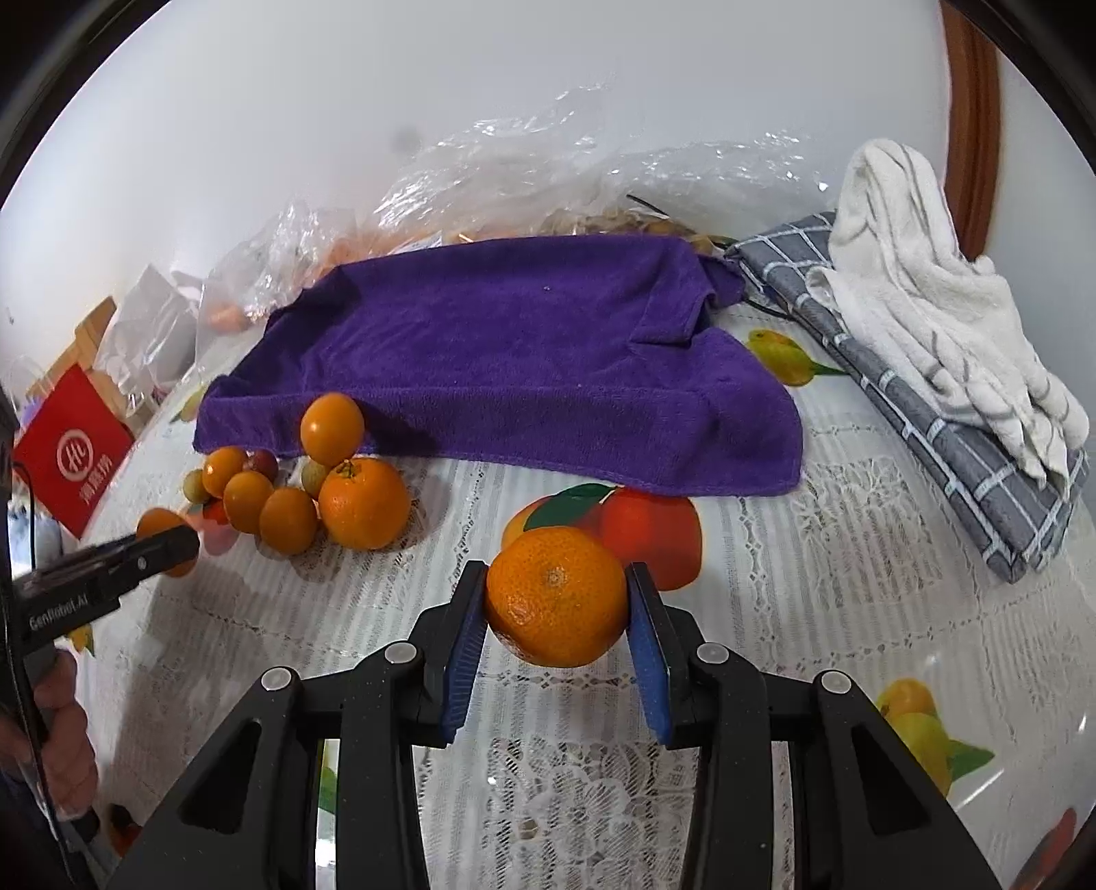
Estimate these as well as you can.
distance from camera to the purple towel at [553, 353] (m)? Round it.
0.25

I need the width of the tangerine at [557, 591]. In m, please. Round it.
0.03

